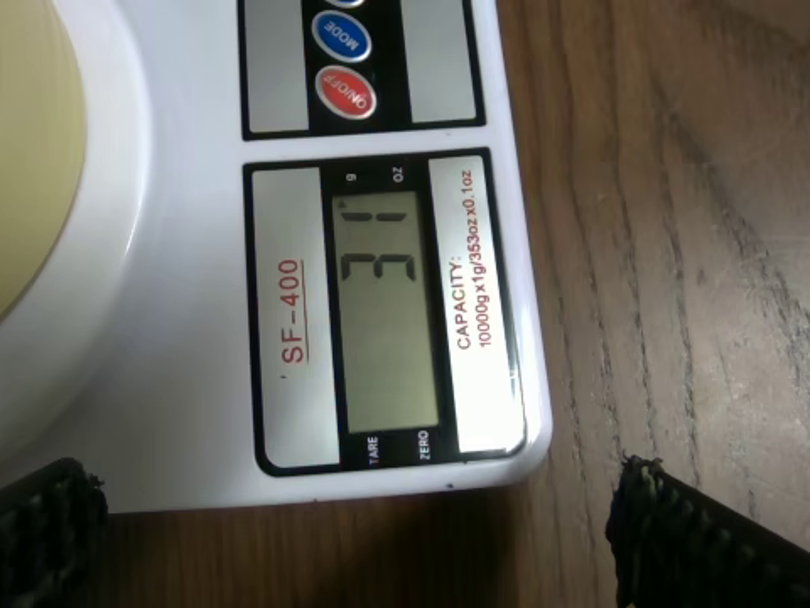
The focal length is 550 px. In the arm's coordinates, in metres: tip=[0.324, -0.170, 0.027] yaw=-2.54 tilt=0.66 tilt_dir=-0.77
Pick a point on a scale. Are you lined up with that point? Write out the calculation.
Scale: at (274, 318)
Where the gripper would land if lowered vertically: (367, 486)
Gap right in the picture ≈ -0.020 m
Gap up in the picture ≈ 0.034 m
Picture right, in the arm's axes = (cos(yaw), sin(yaw)) = (cos(-2.54), sin(-2.54)) = (-0.824, -0.566)
Picture up, in the arm's axes = (-sin(yaw), cos(yaw)) = (0.566, -0.824)
Move = gap right × picture right + gap up × picture up = -0.020 × (-0.824, -0.566) + 0.034 × (0.566, -0.824) = (0.036, -0.017) m
Target = tip + move = (0.324, -0.170) + (0.036, -0.017) = (0.360, -0.187) m
Distance to move = √(0.036² + (-0.017)²) = 0.040 m
Lined up (within 0.02 m)? 0.040 ≥ 0.02, so no
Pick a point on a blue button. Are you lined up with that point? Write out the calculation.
Blue button: at (341, 34)
Where the gripper would land if lowered vertically: (367, 486)
Gap right in the picture ≈ -0.007 m
Gap up in the picture ≈ 0.103 m
Picture right, in the arm's axes = (cos(yaw), sin(yaw)) = (cos(-2.54), sin(-2.54)) = (-0.824, -0.566)
Picture up, in the arm's axes = (-sin(yaw), cos(yaw)) = (0.566, -0.824)
Move = gap right × picture right + gap up × picture up = -0.007 × (-0.824, -0.566) + 0.103 × (0.566, -0.824) = (0.064, -0.081) m
Target = tip + move = (0.324, -0.170) + (0.064, -0.081) = (0.388, -0.251) m
Distance to move = √(0.064² + (-0.081)²) = 0.103 m
Lined up (within 0.02 m)? 0.103 ≥ 0.02, so no
